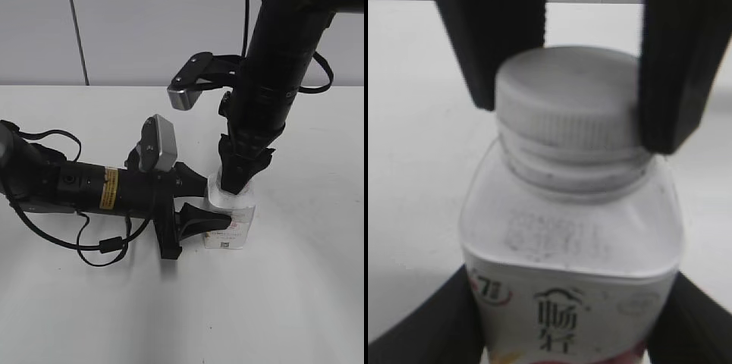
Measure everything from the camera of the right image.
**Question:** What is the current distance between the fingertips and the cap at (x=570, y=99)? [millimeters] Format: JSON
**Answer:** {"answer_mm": 68}

